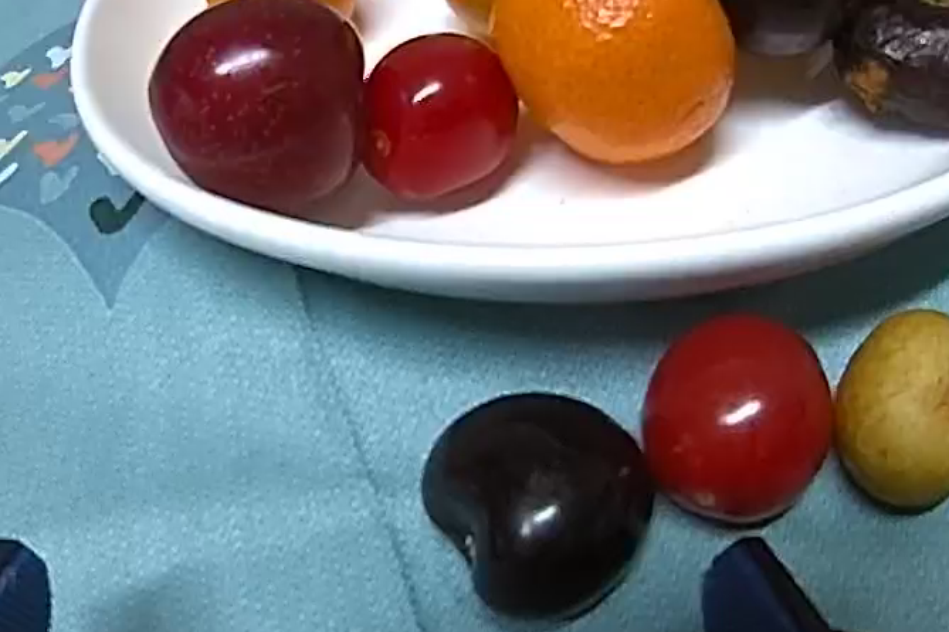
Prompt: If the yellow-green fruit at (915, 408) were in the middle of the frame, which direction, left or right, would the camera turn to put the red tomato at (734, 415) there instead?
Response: left

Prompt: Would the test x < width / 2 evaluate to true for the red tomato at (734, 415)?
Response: no

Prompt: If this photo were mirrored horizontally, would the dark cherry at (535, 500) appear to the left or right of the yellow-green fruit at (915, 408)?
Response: right

